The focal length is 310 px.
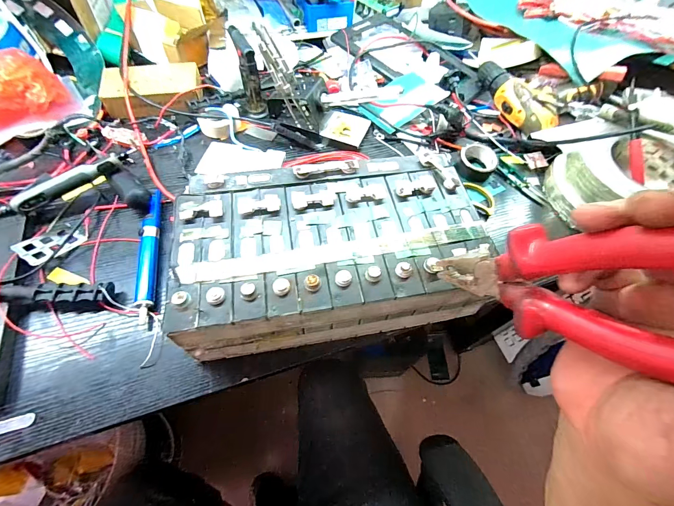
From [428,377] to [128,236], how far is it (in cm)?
95.8

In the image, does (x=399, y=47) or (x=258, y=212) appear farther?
(x=399, y=47)

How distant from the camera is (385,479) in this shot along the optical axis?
1.629ft

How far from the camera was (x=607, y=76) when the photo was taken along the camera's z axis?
521 mm

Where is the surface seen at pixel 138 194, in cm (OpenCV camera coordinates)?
(-26.6, -7.9, 41.8)

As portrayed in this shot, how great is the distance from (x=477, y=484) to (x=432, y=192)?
1.350 feet

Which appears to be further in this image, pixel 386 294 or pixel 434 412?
pixel 434 412

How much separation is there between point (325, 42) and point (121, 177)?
0.509 metres

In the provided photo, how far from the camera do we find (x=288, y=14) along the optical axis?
2.070ft

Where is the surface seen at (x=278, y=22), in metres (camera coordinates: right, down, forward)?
(-0.118, -0.465, 0.628)

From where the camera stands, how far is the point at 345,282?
282 mm

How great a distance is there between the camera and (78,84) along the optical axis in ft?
1.877

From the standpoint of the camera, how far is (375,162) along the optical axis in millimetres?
365

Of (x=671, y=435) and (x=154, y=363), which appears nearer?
(x=671, y=435)

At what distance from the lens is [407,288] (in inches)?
11.16

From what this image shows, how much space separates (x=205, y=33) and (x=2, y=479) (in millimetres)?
874

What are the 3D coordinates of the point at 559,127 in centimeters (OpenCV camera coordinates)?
(36.2, -20.3, 50.7)

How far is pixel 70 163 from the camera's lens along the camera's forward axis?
470 mm

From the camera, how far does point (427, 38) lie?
651 mm

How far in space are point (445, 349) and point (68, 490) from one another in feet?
3.275

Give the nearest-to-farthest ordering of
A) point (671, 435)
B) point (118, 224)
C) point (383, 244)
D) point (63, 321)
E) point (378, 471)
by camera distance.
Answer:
point (671, 435), point (383, 244), point (63, 321), point (118, 224), point (378, 471)

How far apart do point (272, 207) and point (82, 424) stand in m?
0.281

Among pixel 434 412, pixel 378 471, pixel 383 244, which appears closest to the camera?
pixel 383 244
